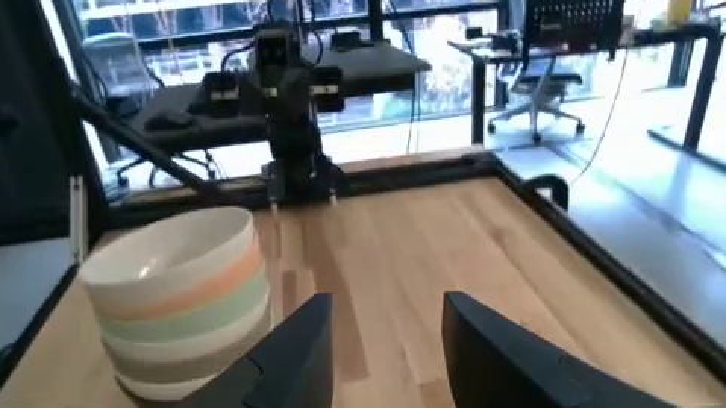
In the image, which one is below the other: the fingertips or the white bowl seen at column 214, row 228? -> The fingertips.
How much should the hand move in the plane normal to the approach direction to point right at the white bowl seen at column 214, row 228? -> Left by 14.1 centimeters, down by 11.3 centimeters.
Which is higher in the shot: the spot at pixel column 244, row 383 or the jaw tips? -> The jaw tips.
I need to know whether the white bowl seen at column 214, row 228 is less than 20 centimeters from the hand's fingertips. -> Nope.
